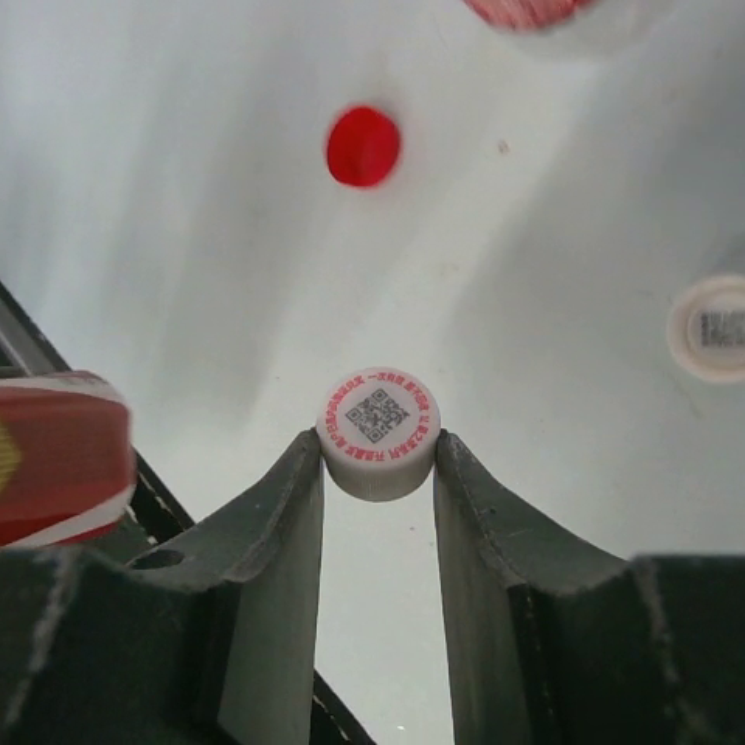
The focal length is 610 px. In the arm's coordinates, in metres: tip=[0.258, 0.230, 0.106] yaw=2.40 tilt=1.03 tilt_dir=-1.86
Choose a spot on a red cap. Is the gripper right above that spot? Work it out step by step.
Red cap: pixel (363, 143)
Where the gripper would land: (380, 444)
Gap right in the image: about -0.068 m
Gap up in the image: about 0.114 m
Image right, in the arm's axes = (cos(yaw), sin(yaw)) = (cos(2.40), sin(2.40)) = (-0.737, 0.675)
Image up, in the arm's axes = (-sin(yaw), cos(yaw)) = (-0.675, -0.737)
Move = gap right * image right + gap up * image up = -0.068 * (-0.737, 0.675) + 0.114 * (-0.675, -0.737) = (-0.027, -0.130) m
New position = tip + move = (0.258, 0.230) + (-0.027, -0.130) = (0.231, 0.100) m
Distance to move = sqrt((-0.027)^2 + (-0.130)^2) = 0.133 m
Lined up (within 0.02 m)? 0.133 >= 0.02, so no
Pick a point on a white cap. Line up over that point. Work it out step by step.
White cap: pixel (381, 418)
Where the gripper would land: (380, 444)
Gap right in the image: about 0.006 m
Gap up in the image: about 0.007 m
Image right, in the arm's axes = (cos(yaw), sin(yaw)) = (cos(2.40), sin(2.40)) = (-0.737, 0.675)
Image up, in the arm's axes = (-sin(yaw), cos(yaw)) = (-0.675, -0.737)
Move = gap right * image right + gap up * image up = 0.006 * (-0.737, 0.675) + 0.007 * (-0.675, -0.737) = (-0.009, -0.001) m
New position = tip + move = (0.258, 0.230) + (-0.009, -0.001) = (0.249, 0.229) m
Distance to move = sqrt((-0.009)^2 + (-0.001)^2) = 0.009 m
Lined up before moving (within 0.02 m)? 0.009 < 0.02, so yes
